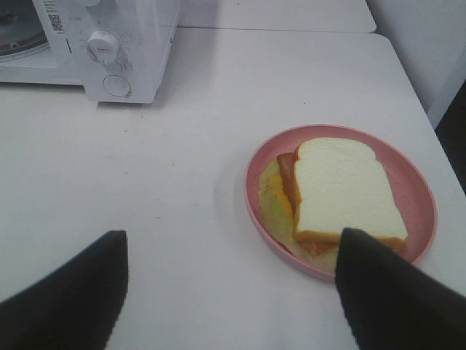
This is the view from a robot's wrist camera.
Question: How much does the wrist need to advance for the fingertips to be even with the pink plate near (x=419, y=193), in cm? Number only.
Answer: 27

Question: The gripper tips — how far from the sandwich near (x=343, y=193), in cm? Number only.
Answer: 29

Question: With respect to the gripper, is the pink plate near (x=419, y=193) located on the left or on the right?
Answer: right

